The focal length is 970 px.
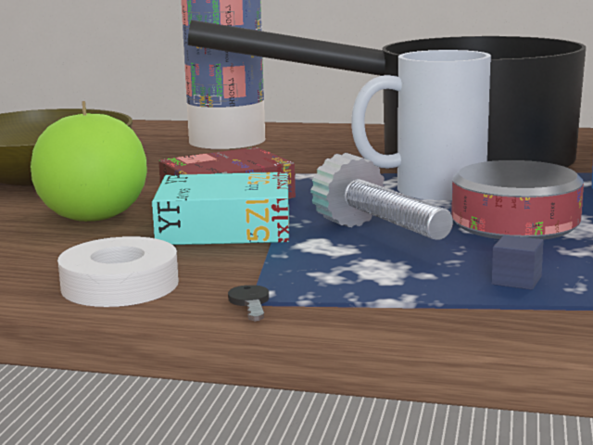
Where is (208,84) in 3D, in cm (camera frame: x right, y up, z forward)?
(-8.3, 13.0, 91.1)

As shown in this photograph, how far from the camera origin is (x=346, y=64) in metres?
0.828

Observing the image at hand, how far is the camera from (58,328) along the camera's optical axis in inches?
20.36

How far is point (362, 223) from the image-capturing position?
0.673 m

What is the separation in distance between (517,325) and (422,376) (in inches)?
2.47

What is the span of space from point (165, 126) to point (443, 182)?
413mm

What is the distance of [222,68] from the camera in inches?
35.62

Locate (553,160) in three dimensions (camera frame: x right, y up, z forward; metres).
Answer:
(0.209, 0.050, 0.797)

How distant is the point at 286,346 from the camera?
48.9cm

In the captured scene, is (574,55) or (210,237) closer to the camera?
(210,237)

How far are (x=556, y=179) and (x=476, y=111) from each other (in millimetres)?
99

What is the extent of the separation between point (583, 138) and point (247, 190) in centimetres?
42.0

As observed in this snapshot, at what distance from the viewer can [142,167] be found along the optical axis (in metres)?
0.692

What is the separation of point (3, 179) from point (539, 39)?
0.490 meters

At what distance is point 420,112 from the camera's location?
713mm

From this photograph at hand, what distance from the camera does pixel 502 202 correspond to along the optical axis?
622mm

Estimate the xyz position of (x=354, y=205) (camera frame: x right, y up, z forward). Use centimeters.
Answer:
(3.9, 1.1, 64.9)

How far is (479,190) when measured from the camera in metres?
0.629

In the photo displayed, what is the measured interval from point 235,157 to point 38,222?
16.0 cm
